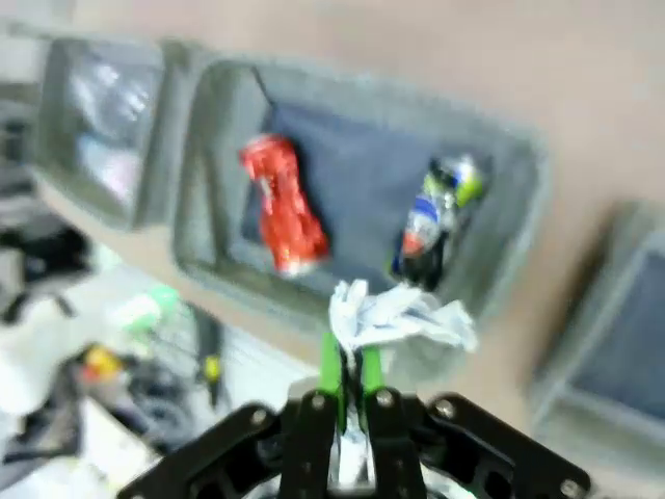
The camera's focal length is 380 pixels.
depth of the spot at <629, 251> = 8.2 inches.
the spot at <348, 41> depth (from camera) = 12.2 inches.
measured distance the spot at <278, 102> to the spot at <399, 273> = 7.8 inches.
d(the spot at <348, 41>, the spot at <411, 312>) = 11.0 inches.
